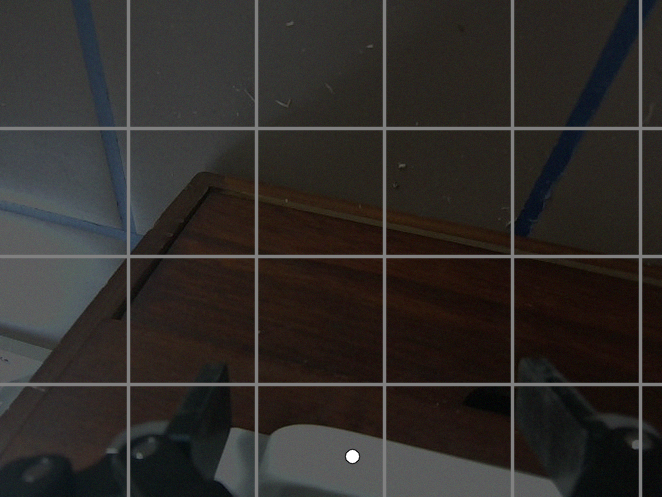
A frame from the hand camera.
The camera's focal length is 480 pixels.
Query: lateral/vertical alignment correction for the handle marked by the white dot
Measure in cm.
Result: 0.7 to the left and 3.3 down
